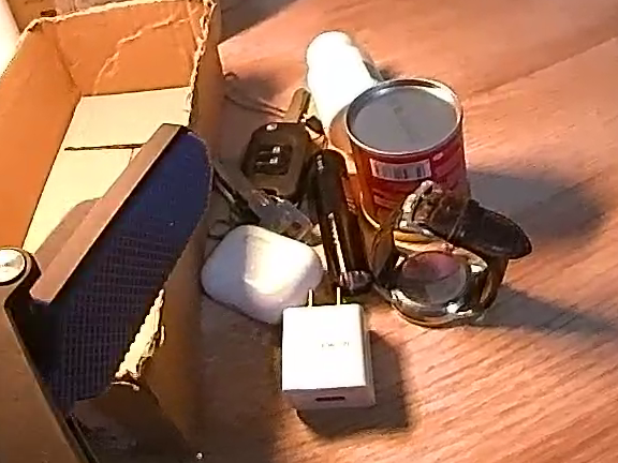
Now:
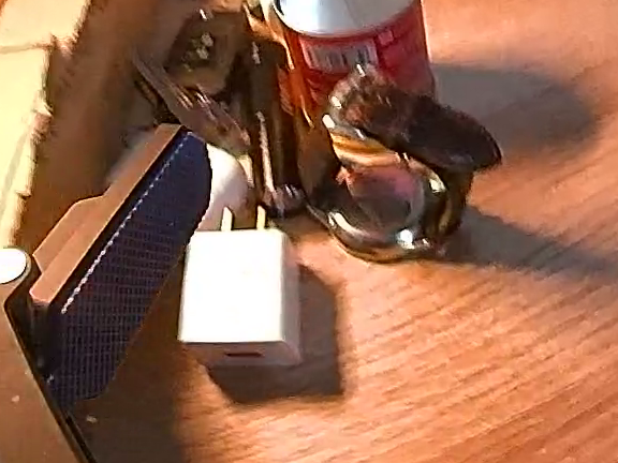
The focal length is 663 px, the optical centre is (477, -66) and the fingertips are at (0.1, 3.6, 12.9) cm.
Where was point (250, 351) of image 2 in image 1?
[335, 395]
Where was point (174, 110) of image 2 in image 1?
[254, 209]
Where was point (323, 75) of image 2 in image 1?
[388, 185]
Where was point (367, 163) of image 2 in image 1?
[418, 251]
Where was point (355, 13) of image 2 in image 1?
[413, 136]
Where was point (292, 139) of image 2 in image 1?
[357, 233]
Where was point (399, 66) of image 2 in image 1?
[447, 177]
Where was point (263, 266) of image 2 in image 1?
[344, 331]
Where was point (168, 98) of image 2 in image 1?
[250, 198]
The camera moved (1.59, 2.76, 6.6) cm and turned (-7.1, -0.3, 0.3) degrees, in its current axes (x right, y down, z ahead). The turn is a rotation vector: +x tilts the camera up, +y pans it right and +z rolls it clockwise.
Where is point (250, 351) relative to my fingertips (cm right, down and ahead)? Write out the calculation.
Same point in image 1: (335, 395)
Lens distortion: too large to triangulate
Depth ≈ 15.7 cm
Right of the camera ≈ -6.6 cm
Down from the camera ≈ 12.1 cm
From the fingertips = (right, down, depth) - fingertips = (-6.6, 12.1, 15.7) - (0.1, 3.6, 12.9) = (-6.7, 8.5, 2.8) cm
Between the fingers? no
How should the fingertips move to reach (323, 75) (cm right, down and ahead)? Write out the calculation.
Same point in image 1: (388, 185)
Lens distortion: significant, but it mostly cancels in the depth
Without the rotation = (388, 185) rotated by (7.1, 0.3, -0.3) degrees = (396, 95)
Shift in x = 396 - 323 = 73 px
Pixels from centre = 396 - 477 = -81 px
Depth = (focal length * move right - pixels from centre * move ahead) / shift = (663 * 1.59 - (-81) * 6.6) / 73 = (1054.17 - (-534.6)) / 73 = 1588.77 / 73 = 21.8 cm
Right of the camera ≈ -5.2 cm
Down from the camera ≈ 4.7 cm
From the fingertips = (right, down, depth) - fingertips = (-5.2, 4.7, 21.8) - (0.1, 3.6, 12.9) = (-5.3, 1.1, 8.9) cm
Between the fingers? no
